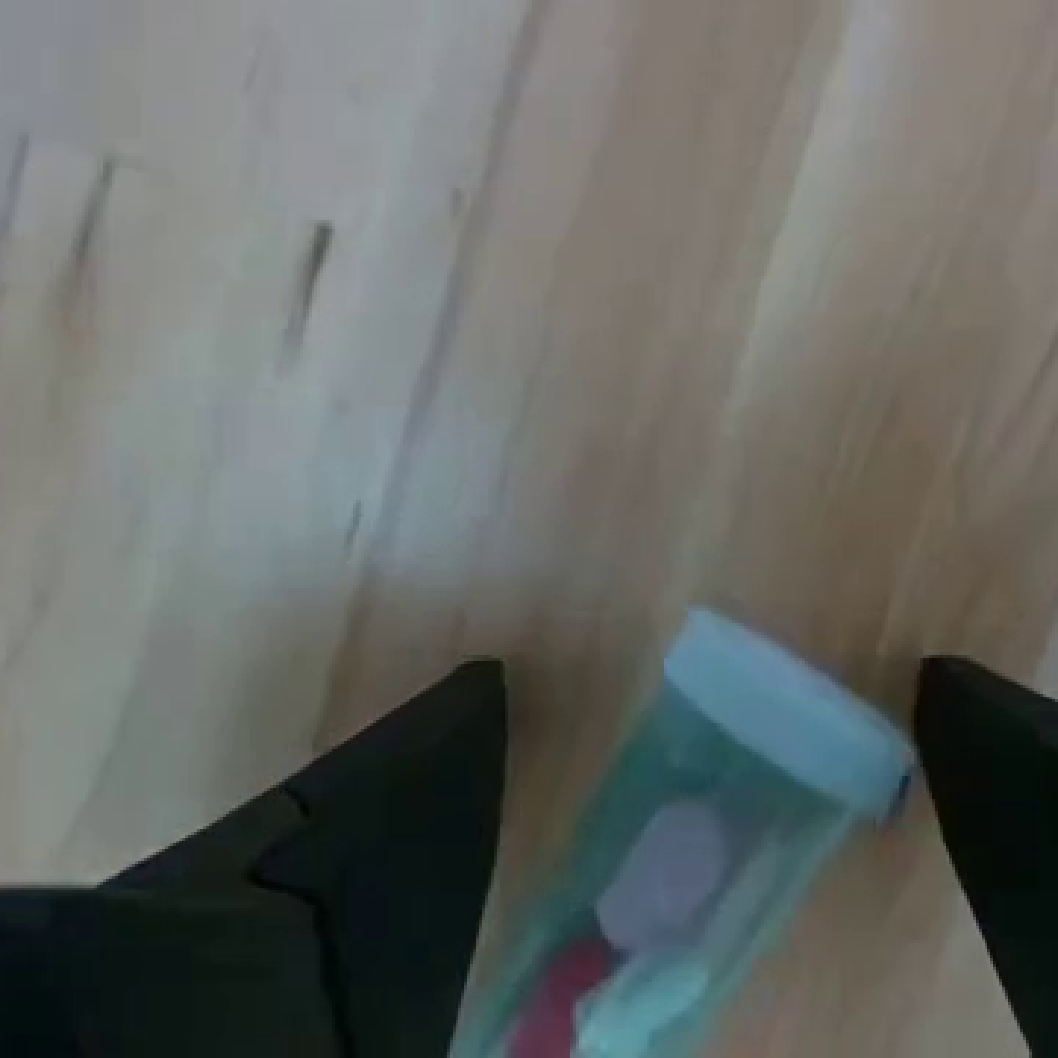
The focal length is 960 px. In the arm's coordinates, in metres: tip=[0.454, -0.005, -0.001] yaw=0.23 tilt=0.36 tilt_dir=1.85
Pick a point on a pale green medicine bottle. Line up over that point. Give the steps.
Pale green medicine bottle: pixel (665, 880)
Spot straight below the gripper: (714, 704)
Offset right in the image ≈ -0.006 m
Offset up in the image ≈ -0.019 m
Image right, in the arm's axes = (cos(yaw), sin(yaw)) = (cos(0.23), sin(0.23)) = (0.974, 0.228)
Image up, in the arm's axes = (-sin(yaw), cos(yaw)) = (-0.228, 0.974)
Move = offset right · image right + offset up · image up = -0.006 · (0.974, 0.228) + (-0.019) · (-0.228, 0.974) = (-0.002, -0.020) m
New position = tip + move = (0.454, -0.005) + (-0.002, -0.020) = (0.452, -0.025) m
Distance to move = √((-0.002)² + (-0.020)²) = 0.02010 m
Already lined up (within 0.02 m)? 0.02010 ≥ 0.02, so no
